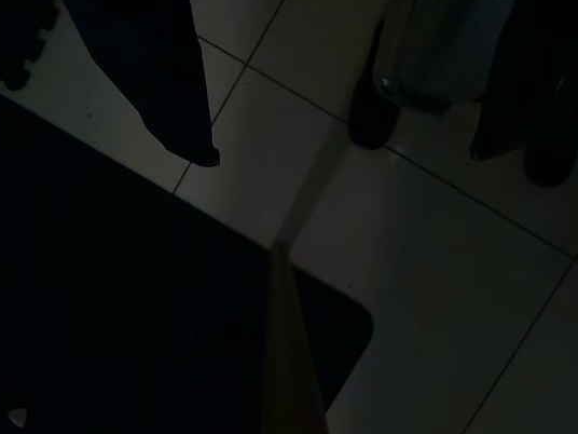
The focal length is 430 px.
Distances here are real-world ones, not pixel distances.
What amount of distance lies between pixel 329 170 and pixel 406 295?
22.8cm

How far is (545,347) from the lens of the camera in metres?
0.64

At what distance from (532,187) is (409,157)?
188mm

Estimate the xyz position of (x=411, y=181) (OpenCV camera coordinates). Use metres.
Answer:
(0.186, -0.053, 0.639)

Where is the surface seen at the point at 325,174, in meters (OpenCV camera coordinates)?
(0.056, -0.066, 0.654)

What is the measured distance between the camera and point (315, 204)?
660mm

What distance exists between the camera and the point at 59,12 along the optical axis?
0.68 meters

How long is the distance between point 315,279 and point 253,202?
0.15 meters

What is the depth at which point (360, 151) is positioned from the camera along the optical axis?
644 mm

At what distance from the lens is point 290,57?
0.65 m

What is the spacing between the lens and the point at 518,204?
621 millimetres

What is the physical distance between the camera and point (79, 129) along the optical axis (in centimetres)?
69.6

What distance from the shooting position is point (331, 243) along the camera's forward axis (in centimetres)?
66.2

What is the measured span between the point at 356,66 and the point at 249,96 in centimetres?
16.9

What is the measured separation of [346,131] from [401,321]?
12.10 inches

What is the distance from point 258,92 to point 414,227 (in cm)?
31.7

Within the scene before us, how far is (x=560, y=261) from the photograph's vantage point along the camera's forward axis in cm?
62.1

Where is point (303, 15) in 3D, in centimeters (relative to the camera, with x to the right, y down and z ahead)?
(2.2, -30.5, 63.7)
